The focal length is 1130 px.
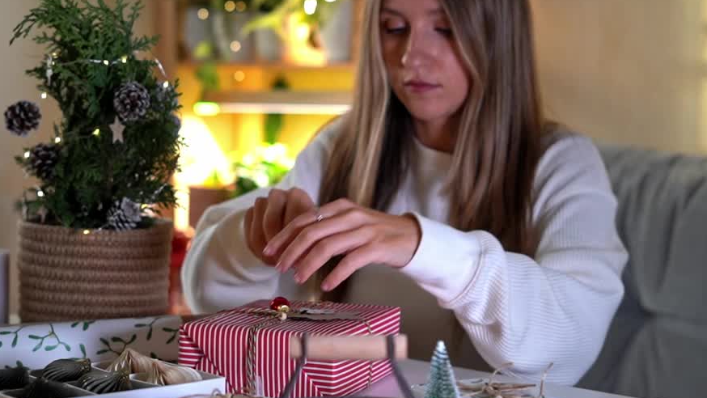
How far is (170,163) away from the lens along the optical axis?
133cm

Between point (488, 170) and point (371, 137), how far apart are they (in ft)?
0.65

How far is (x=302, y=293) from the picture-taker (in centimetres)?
167

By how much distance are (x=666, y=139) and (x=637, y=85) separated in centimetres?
12

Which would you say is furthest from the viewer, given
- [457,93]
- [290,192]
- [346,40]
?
[346,40]

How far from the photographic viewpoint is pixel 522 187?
1.57 m

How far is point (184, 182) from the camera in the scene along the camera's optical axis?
3021 millimetres

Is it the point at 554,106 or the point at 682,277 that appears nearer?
the point at 682,277

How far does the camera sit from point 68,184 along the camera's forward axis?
129 cm

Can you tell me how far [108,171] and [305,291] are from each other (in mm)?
473

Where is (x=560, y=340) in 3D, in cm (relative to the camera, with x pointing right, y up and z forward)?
(24, -16, 132)

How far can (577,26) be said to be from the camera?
2334mm

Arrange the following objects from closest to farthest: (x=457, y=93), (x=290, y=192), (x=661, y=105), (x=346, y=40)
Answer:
(x=290, y=192) < (x=457, y=93) < (x=661, y=105) < (x=346, y=40)

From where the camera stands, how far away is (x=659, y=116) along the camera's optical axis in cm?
216

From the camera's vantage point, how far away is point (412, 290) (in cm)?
164

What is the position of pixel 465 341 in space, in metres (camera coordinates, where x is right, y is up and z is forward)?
(0.16, -0.21, 1.67)

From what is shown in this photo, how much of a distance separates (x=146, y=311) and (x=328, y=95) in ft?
5.46

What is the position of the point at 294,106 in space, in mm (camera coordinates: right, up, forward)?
(-155, 242, 2959)

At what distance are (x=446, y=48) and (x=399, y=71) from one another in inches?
3.2

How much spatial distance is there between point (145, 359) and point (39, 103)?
1617 millimetres

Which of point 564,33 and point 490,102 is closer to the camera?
point 490,102

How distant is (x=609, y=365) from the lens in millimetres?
1810

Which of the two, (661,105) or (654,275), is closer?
(654,275)
